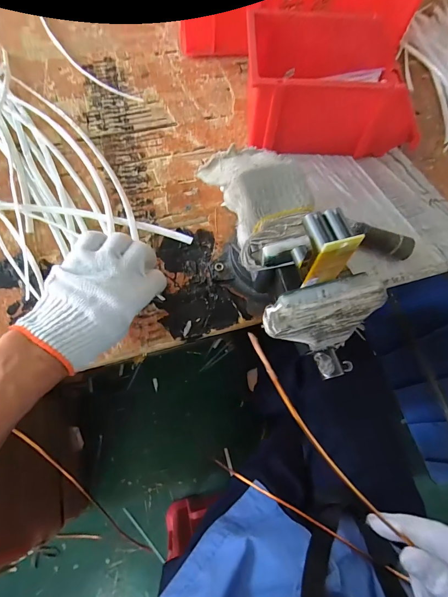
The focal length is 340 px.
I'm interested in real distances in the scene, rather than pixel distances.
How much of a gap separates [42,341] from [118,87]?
1.539 ft

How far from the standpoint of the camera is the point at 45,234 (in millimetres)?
444

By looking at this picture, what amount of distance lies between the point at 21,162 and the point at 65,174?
6.3cm

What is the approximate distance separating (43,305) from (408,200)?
19.84 inches

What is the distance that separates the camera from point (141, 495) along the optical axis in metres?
1.000

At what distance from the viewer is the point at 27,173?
475 millimetres

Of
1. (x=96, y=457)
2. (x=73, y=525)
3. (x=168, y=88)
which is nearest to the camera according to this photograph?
(x=168, y=88)

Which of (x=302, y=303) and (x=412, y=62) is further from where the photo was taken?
(x=412, y=62)

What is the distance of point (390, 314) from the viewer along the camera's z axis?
1126mm

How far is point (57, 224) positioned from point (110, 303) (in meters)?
0.193

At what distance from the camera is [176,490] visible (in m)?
1.018

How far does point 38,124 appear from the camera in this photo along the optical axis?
0.515m

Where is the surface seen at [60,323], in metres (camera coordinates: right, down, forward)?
(-0.148, 0.023, 0.309)

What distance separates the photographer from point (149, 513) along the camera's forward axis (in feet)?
3.228

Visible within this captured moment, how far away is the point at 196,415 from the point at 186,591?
0.734m

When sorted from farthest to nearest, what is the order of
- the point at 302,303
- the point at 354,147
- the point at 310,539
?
the point at 354,147 → the point at 310,539 → the point at 302,303

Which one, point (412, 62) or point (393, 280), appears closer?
point (393, 280)

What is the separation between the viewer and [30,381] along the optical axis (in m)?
0.284

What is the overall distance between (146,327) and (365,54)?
0.532 metres

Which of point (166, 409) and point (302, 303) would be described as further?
point (166, 409)

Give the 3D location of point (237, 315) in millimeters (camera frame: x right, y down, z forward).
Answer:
(16, 21, 419)

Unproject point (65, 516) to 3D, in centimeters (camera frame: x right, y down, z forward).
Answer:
(-39.1, 53.9, 83.9)

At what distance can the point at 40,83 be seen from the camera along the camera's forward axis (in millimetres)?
555
